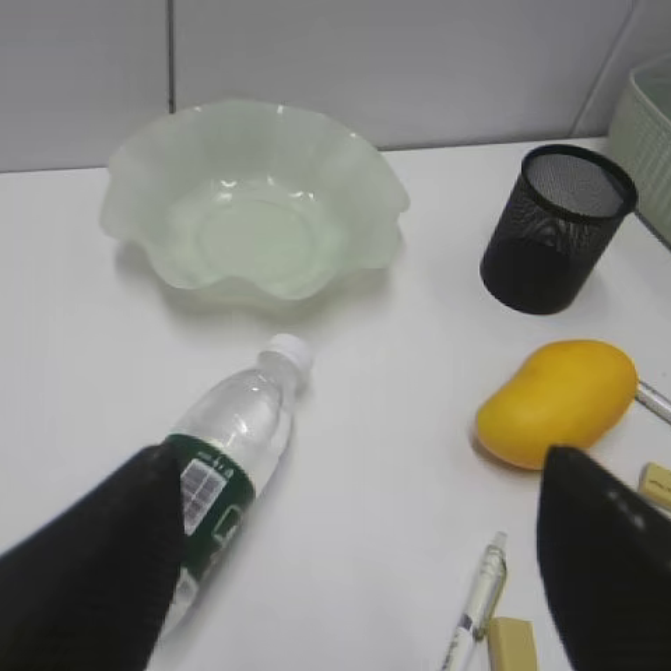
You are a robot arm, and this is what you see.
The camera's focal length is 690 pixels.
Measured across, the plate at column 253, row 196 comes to 21cm.
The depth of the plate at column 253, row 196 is 56cm.
